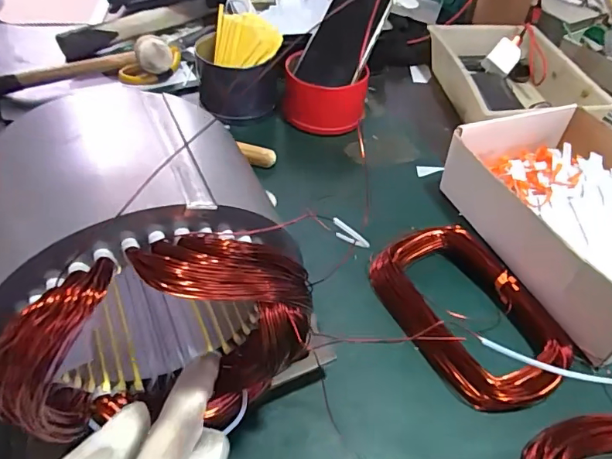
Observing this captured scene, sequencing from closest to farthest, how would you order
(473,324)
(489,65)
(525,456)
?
1. (525,456)
2. (473,324)
3. (489,65)

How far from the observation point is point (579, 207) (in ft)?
1.47

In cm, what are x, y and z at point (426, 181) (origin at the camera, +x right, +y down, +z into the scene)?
(14.3, -5.7, 54.7)

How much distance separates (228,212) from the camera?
8.60 inches

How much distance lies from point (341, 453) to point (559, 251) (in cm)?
23.2

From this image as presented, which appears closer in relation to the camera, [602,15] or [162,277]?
[162,277]

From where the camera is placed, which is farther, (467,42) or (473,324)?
(467,42)

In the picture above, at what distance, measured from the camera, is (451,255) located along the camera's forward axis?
0.45 meters

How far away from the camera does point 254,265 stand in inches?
8.38

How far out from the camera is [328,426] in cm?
33.8

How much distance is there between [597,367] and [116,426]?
13.94 inches

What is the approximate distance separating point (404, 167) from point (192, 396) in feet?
1.26

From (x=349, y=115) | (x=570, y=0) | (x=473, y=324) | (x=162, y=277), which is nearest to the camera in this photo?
(x=162, y=277)

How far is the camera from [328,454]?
12.82 inches

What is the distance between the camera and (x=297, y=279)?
0.761 feet

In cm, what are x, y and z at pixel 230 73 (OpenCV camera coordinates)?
(-8.7, -18.2, 55.9)

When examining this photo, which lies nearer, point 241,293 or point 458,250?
point 241,293

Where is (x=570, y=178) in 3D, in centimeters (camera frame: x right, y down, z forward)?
(27.0, -5.2, 46.1)

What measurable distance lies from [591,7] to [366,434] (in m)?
0.81

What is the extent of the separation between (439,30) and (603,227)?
0.41 m

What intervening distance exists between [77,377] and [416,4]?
77.9 centimetres

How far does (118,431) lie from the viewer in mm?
246

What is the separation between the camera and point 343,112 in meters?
0.56
